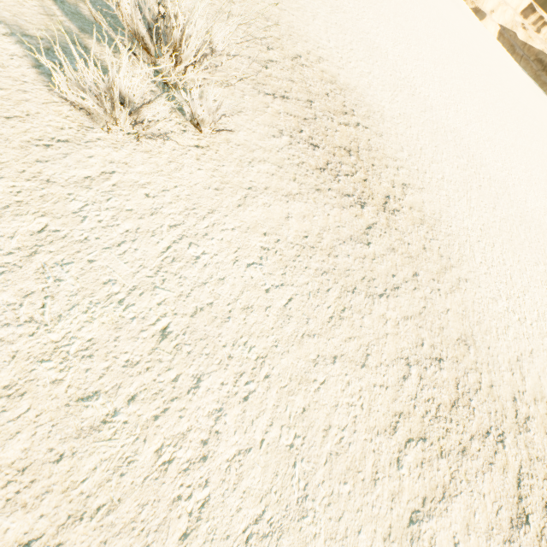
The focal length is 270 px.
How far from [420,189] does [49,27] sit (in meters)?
6.30

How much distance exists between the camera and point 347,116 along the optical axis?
5664mm

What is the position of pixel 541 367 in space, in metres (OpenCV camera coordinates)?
(4.83, 1.69, 4.93)

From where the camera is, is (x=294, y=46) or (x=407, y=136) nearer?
(x=294, y=46)

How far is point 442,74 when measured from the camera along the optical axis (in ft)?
43.0

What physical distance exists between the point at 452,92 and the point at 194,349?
1599cm

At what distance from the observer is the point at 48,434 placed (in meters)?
1.61

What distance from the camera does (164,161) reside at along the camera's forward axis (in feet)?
9.52

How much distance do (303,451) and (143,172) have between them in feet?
9.71

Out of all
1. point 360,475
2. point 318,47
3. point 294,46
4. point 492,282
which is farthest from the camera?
point 318,47

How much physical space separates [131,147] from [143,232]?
3.34 ft

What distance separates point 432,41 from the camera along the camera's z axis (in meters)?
16.3

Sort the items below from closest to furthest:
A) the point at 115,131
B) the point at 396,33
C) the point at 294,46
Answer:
the point at 115,131 < the point at 294,46 < the point at 396,33

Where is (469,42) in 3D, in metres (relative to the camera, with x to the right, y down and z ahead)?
(21.44, -25.27, 29.89)

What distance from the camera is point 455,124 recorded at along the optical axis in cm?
992

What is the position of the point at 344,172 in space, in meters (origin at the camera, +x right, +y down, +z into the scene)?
(1.19, -1.70, 4.60)

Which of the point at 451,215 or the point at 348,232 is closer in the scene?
the point at 348,232

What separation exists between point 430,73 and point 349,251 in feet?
42.8

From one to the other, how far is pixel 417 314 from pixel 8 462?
4.21 metres

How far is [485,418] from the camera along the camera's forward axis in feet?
11.7

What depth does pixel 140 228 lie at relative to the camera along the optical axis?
244cm

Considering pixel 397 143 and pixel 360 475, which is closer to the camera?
pixel 360 475

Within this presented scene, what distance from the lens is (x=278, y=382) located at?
2430mm
